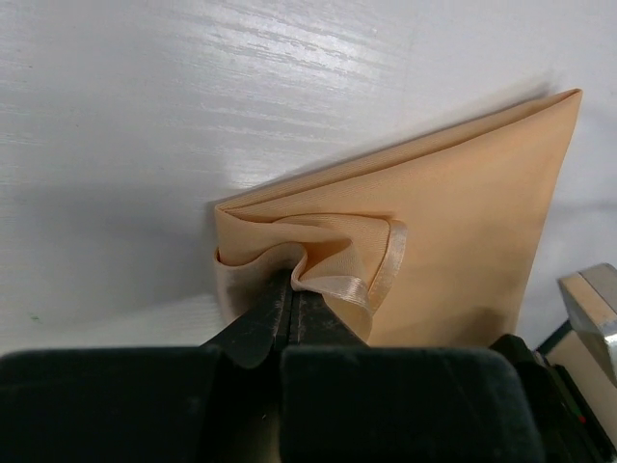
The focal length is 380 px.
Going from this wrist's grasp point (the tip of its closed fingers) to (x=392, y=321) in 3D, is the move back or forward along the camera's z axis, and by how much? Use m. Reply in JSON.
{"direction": "forward", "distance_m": 0.059}

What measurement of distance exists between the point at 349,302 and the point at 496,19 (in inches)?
4.72

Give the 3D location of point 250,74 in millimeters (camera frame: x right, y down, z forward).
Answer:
(-18, -48, 110)

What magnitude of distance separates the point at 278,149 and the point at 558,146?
0.517 feet

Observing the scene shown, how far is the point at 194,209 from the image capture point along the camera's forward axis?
0.403 feet

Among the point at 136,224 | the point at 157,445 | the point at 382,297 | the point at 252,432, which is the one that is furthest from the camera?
the point at 382,297

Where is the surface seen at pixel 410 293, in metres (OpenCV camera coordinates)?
(0.054, 0.031, 0.204)

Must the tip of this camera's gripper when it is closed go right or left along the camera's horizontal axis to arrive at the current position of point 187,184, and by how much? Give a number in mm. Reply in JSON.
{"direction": "left", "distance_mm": 33}

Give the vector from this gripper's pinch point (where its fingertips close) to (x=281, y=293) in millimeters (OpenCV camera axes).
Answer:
(-3, 1, -35)

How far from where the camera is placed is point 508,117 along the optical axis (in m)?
0.168

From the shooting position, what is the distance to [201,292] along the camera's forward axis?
14.0cm

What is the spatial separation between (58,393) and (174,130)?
90mm

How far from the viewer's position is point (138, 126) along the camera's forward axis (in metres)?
0.103

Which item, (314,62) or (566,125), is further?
(566,125)

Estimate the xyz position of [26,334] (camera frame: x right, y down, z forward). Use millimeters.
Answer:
(-89, 31, 117)

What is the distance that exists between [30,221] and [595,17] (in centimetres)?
23.1

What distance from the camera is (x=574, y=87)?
182 millimetres

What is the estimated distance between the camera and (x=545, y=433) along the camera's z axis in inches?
6.70

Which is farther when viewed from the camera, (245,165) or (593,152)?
(593,152)

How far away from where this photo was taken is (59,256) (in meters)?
0.110

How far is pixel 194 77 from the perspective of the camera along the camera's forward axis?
0.104 meters

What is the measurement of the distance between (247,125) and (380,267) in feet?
0.297

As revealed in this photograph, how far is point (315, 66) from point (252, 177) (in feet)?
0.135

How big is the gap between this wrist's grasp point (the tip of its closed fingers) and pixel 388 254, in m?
0.048

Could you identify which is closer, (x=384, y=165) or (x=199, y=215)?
(x=199, y=215)

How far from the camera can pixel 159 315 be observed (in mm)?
137

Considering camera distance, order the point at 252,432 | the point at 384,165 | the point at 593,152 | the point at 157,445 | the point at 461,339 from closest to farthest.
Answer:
1. the point at 157,445
2. the point at 252,432
3. the point at 384,165
4. the point at 593,152
5. the point at 461,339
